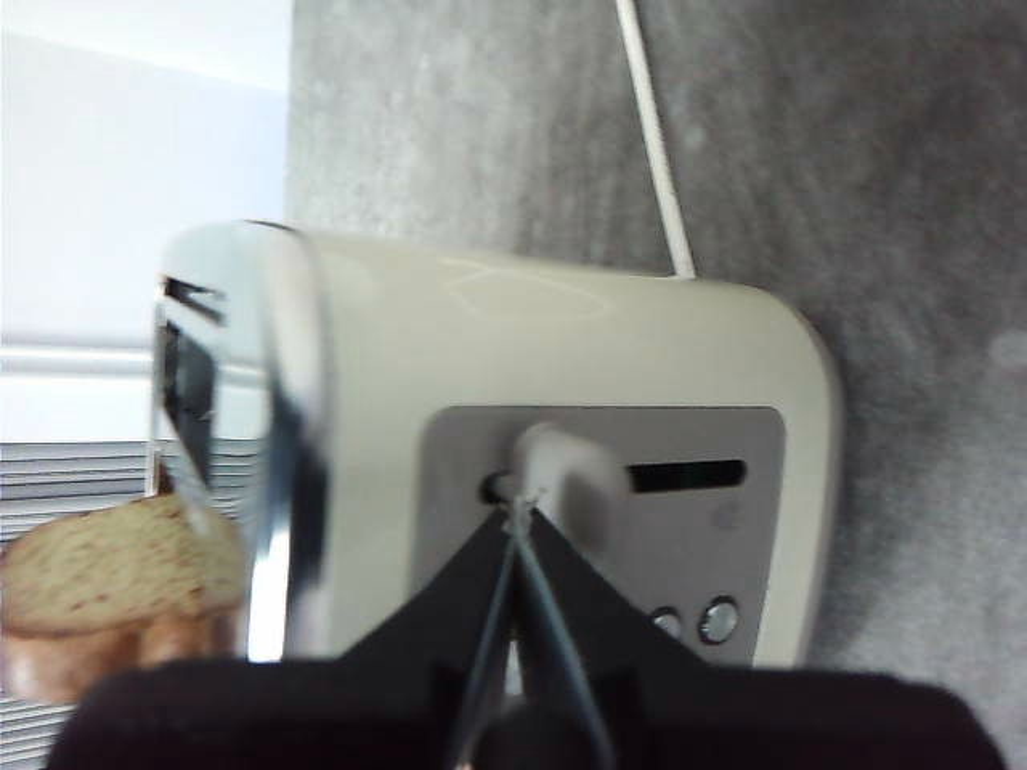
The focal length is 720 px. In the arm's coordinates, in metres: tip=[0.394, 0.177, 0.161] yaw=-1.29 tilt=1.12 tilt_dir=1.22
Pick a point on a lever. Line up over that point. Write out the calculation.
Lever: pixel (554, 462)
Going straight down, the gripper lands at: (953, 527)
Offset right in the image ≈ -0.012 m
Offset up in the image ≈ 0.013 m
Image right, in the arm's axes = (cos(yaw), sin(yaw)) = (cos(-1.29), sin(-1.29)) = (0.277, -0.961)
Image up, in the arm's axes = (-sin(yaw), cos(yaw)) = (0.961, 0.277)
Move = offset right × image right + offset up × image up = -0.012 × (0.277, -0.961) + 0.013 × (0.961, 0.277) = (0.009, 0.015) m
Target = tip + move = (0.394, 0.177) + (0.009, 0.015) = (0.403, 0.192) m
Length of the move = √(0.009² + 0.015²) = 0.017 m
Already lined up (within 0.02 m)? 0.017 < 0.02, so yes
